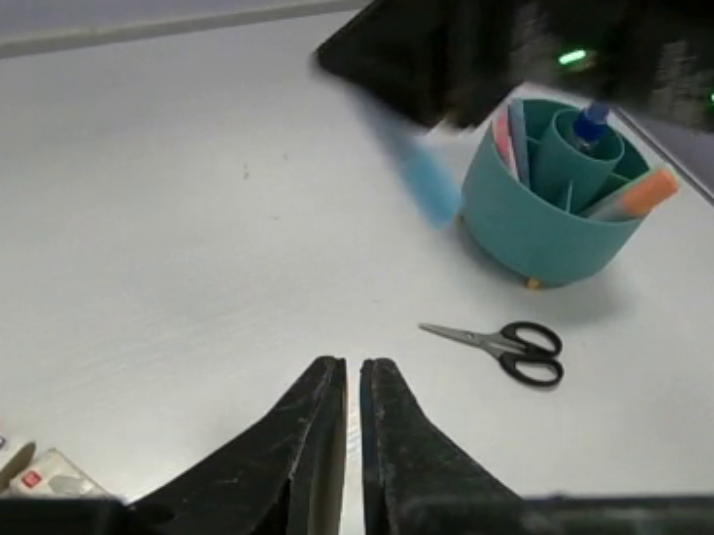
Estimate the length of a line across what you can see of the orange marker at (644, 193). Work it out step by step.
True size ≈ 6.4 cm
Endpoints: (598, 221), (674, 177)
Size in pixels = √((674 - 598)² + (221 - 177)²) = 88 px
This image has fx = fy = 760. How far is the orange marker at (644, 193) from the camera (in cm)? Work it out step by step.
Depth = focal length × true size / size in pixels = 760 × 6.4 / 88 = 55.3 cm
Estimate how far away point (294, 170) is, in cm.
65.1
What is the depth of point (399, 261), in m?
0.619
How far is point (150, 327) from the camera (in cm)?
51.2
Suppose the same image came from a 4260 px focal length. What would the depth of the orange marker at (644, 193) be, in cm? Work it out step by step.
Depth = focal length × true size / size in pixels = 4260 × 6.4 / 88 = 309.8 cm
